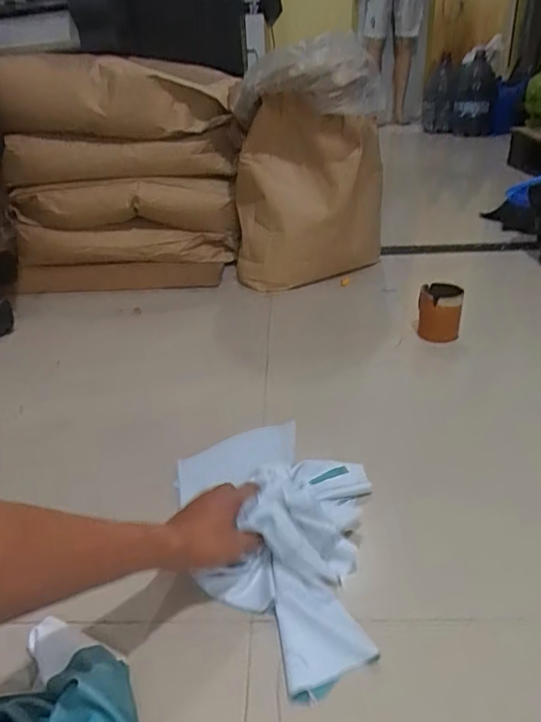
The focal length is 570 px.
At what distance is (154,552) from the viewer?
0.501 meters

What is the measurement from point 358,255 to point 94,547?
1141 millimetres

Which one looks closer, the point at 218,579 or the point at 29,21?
the point at 218,579

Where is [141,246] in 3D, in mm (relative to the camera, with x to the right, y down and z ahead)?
(-349, -308, 1532)

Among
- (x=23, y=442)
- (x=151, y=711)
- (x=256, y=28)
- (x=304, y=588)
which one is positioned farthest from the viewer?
(x=256, y=28)

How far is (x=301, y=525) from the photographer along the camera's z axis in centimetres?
64.3

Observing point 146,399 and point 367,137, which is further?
point 367,137

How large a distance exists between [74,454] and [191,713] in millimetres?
606

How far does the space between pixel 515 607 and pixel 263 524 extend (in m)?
0.286

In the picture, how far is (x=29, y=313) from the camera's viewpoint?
1363mm

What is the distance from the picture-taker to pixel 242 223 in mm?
1432

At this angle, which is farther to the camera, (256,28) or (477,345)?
(256,28)

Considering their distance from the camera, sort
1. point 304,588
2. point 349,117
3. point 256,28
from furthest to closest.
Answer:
1. point 256,28
2. point 349,117
3. point 304,588

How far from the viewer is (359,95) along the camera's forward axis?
1.147 meters

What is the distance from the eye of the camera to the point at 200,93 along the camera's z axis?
1.359 metres

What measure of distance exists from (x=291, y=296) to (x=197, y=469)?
0.623 meters

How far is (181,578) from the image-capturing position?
639mm

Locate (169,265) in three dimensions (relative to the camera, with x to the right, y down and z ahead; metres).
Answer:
(-0.280, -0.263, 1.569)

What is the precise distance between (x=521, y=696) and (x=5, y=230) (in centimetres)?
150.9

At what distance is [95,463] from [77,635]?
0.506 metres

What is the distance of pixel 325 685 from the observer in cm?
53.9

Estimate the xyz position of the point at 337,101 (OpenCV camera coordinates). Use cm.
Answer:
(13.7, -52.7, 115.3)

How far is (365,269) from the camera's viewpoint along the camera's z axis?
148.9 centimetres
